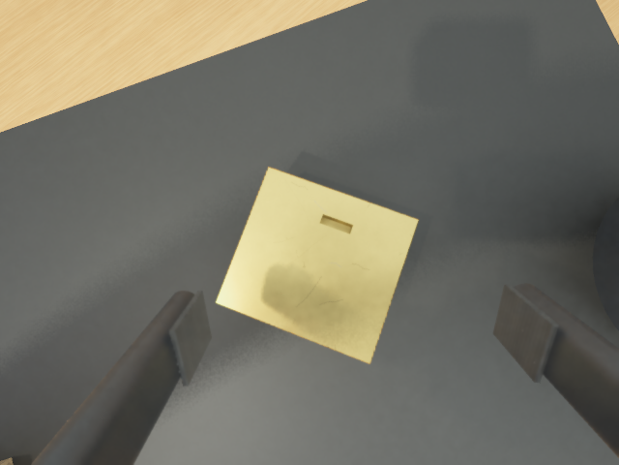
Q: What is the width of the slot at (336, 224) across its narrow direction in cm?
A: 0.5
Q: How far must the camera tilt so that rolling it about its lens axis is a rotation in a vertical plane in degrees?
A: 84
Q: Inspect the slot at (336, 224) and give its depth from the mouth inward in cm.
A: 1.0
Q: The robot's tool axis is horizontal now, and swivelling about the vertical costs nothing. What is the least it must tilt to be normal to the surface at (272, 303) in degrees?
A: 90
